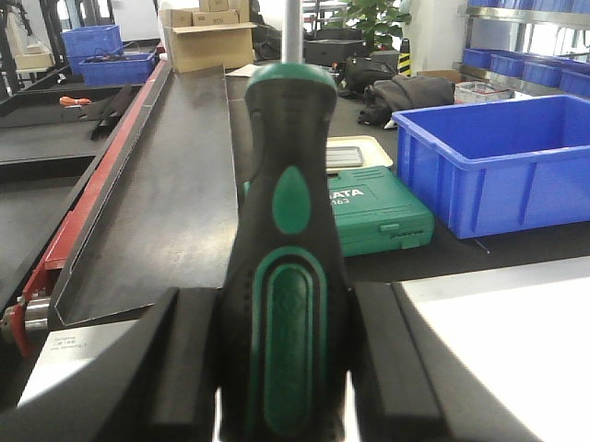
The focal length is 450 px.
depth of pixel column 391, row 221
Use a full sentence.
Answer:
From where the picture was taken, pixel column 391, row 221 is about 0.85 meters away.
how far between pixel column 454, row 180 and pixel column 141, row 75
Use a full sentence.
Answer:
The segment joining pixel column 454, row 180 and pixel column 141, row 75 has a length of 2.47 meters.
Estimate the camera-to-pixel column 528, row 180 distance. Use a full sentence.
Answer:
Along the camera's viewing axis, pixel column 528, row 180 is 0.86 meters out.
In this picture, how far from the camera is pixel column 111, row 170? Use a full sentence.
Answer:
From where the picture was taken, pixel column 111, row 170 is about 1.27 meters away.
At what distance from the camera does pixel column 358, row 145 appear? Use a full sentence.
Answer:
Seen from the camera, pixel column 358, row 145 lies at a depth of 1.39 meters.
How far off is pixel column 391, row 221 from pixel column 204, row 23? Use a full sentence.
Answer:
The distance of pixel column 204, row 23 from pixel column 391, row 221 is about 2.08 meters.
